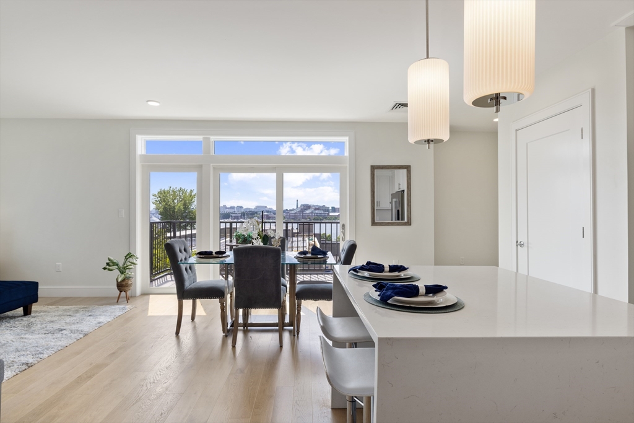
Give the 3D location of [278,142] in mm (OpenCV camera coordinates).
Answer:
(-566, -1006, 5133)

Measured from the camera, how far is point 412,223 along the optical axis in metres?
5.05

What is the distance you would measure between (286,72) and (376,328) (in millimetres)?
2887

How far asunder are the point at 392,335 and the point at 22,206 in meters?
5.84

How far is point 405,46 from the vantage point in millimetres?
2801

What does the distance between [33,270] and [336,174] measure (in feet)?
14.5

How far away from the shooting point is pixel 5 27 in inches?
98.7

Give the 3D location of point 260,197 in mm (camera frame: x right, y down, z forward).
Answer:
(-814, -207, 5094)

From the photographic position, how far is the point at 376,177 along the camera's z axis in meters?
5.04

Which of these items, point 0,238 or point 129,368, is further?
point 0,238

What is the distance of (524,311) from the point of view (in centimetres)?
109

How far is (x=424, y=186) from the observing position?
5.05 m

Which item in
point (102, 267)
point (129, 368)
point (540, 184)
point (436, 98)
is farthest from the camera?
point (102, 267)

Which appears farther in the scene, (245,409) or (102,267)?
(102,267)

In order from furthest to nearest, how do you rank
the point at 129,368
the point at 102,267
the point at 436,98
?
the point at 102,267, the point at 129,368, the point at 436,98

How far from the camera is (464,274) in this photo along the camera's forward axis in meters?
1.82

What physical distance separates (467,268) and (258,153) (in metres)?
3.70

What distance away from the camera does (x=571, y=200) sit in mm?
2930

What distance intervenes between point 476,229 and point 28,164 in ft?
21.8

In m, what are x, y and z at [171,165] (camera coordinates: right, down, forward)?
(-2.10, -0.66, 5.04)

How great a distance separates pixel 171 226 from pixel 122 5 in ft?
10.9

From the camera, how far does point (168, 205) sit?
505 cm
